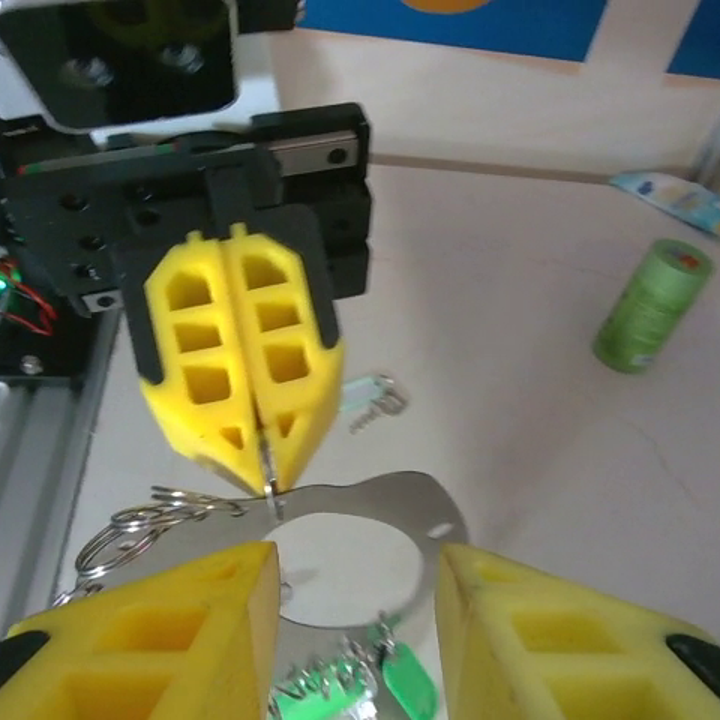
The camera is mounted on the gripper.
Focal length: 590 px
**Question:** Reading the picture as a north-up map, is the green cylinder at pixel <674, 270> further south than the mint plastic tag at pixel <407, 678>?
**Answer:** no

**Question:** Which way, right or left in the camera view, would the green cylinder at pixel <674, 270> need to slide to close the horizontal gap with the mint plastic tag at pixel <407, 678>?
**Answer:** left

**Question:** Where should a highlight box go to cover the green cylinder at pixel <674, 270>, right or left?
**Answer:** right

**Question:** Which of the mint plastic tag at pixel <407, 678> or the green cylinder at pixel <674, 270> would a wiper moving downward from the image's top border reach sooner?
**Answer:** the green cylinder

